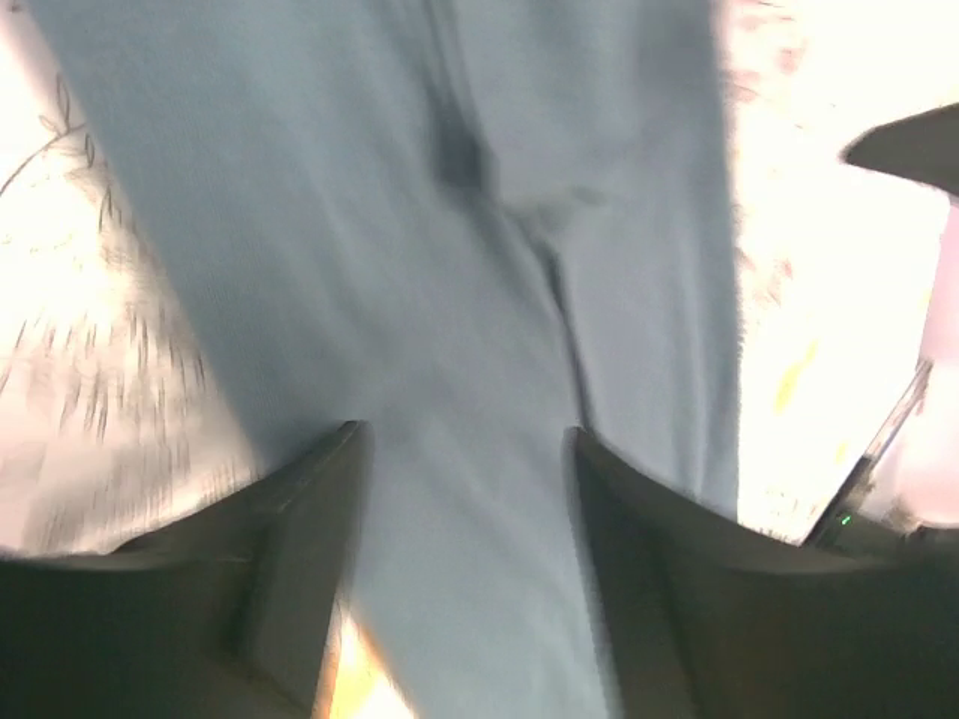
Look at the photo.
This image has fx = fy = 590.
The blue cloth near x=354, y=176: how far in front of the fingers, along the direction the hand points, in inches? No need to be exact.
About 2 in.
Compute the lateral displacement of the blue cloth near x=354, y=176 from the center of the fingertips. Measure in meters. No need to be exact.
0.03 m to the left, roughly.
